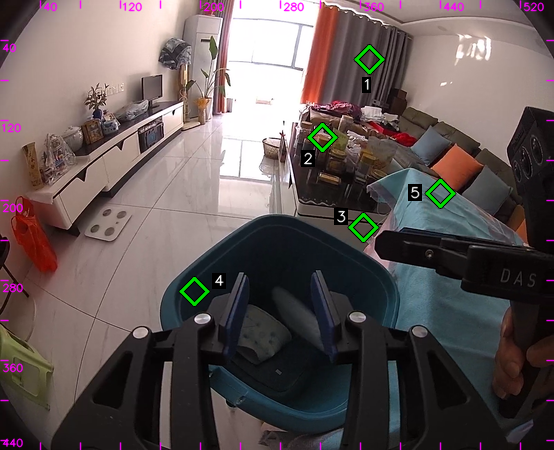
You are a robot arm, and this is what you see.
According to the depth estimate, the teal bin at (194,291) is 178mm from the camera.
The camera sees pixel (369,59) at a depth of 2506mm.
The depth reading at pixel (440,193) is 310mm.
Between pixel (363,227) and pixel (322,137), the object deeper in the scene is pixel (322,137).
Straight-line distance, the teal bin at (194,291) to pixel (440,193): 416mm.
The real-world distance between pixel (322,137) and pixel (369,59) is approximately 2992mm.
